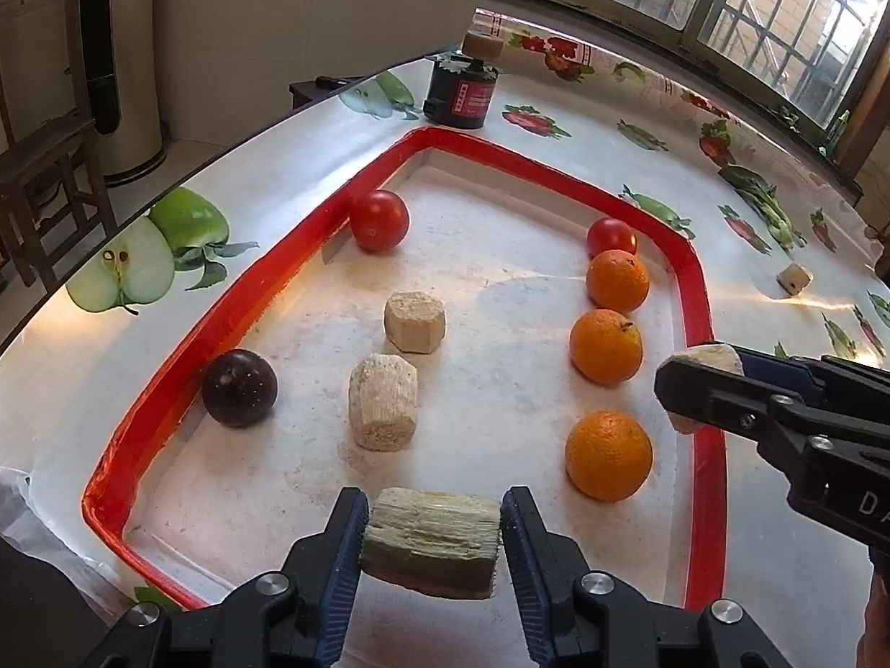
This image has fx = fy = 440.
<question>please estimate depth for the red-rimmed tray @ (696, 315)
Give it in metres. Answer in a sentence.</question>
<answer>The red-rimmed tray @ (696, 315) has a depth from the camera of 0.226 m.</answer>
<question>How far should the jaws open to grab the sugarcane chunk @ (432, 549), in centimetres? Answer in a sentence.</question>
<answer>The width across the sugarcane chunk @ (432, 549) works out to 3.3 cm.</answer>
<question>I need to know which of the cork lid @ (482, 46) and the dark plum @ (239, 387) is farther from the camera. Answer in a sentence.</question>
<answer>Between the dark plum @ (239, 387) and the cork lid @ (482, 46), the one that lies farther from the camera is the cork lid.</answer>
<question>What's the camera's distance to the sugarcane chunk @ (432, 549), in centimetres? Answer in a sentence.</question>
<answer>The range from the camera to the sugarcane chunk @ (432, 549) is 10.1 cm.</answer>
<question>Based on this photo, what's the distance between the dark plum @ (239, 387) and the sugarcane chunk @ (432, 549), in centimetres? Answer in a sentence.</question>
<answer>Measured point to point, the dark plum @ (239, 387) and the sugarcane chunk @ (432, 549) are 8.6 cm apart.</answer>
